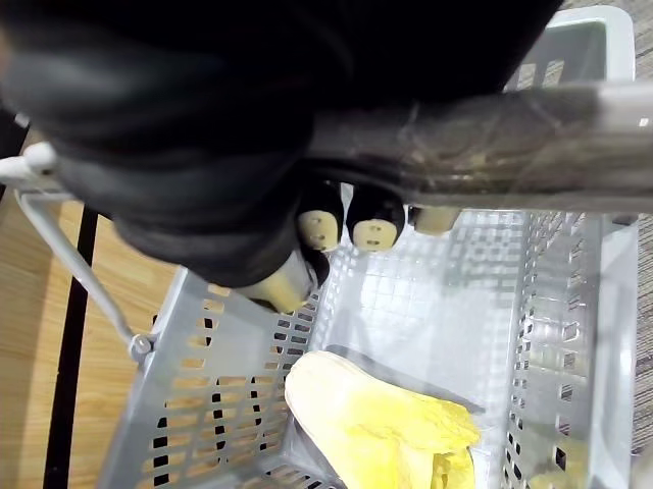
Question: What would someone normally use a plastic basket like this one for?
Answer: Carrying or storing items

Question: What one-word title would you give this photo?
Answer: Basket

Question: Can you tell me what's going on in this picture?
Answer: A dark robotic gripper with pale fingertips is reaching into a grey plastic basket that holds a yellow and white leafy vegetable.

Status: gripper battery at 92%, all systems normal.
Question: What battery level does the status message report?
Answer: The gripper battery is at 92%.

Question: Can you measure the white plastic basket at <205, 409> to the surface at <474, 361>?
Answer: 0.26m

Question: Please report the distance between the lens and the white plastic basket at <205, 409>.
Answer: 0.27m

